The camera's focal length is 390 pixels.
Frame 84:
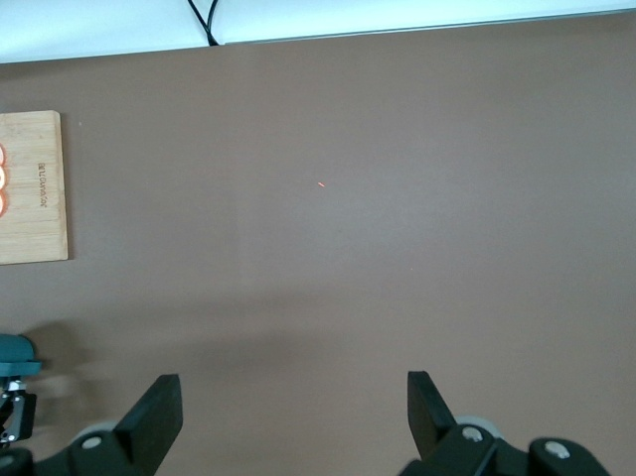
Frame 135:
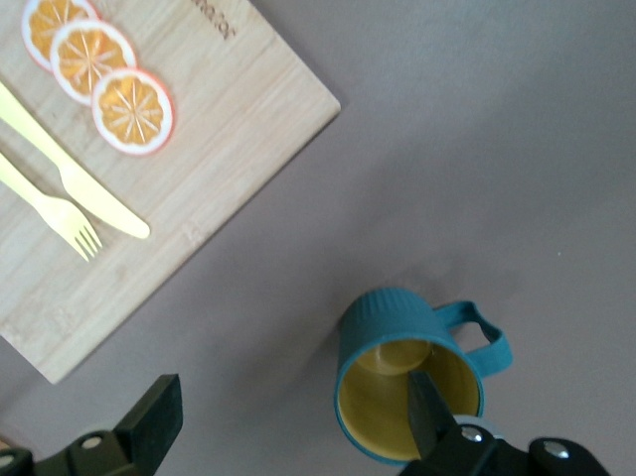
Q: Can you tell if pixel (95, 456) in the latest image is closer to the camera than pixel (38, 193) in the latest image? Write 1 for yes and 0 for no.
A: 1
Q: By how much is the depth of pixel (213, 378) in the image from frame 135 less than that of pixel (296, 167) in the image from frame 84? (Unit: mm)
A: 286 mm.
